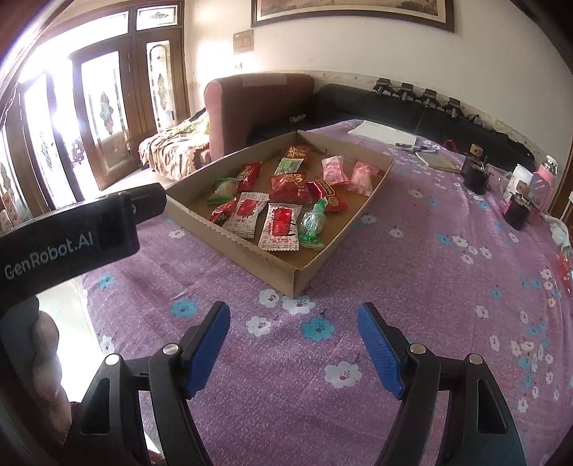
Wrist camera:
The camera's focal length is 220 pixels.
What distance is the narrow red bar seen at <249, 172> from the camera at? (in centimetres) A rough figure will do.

30 cm.

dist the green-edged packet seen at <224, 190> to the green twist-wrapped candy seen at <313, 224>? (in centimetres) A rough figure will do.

13 cm.

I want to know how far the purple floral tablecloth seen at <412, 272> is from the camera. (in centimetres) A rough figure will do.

20 cm.

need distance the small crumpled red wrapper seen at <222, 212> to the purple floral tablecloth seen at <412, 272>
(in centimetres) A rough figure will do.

21 cm.

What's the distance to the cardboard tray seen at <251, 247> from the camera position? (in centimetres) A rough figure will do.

17 cm.

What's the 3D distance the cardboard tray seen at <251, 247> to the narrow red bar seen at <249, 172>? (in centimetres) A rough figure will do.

17 cm.

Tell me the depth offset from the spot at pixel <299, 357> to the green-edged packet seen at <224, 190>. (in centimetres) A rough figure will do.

12 cm.

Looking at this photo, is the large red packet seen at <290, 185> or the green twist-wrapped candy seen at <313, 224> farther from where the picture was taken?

The large red packet.

